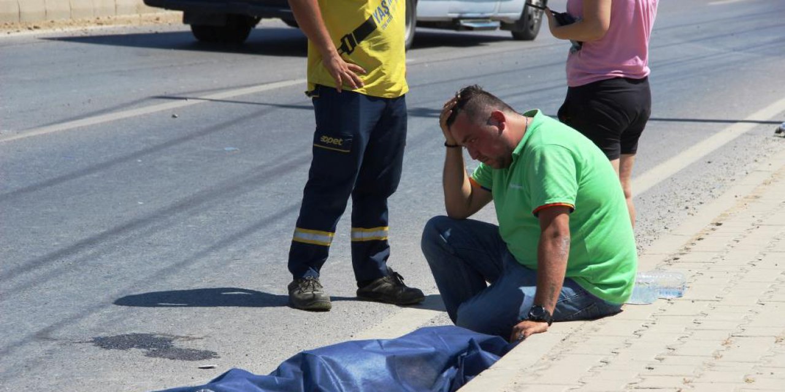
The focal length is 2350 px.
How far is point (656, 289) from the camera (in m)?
9.609
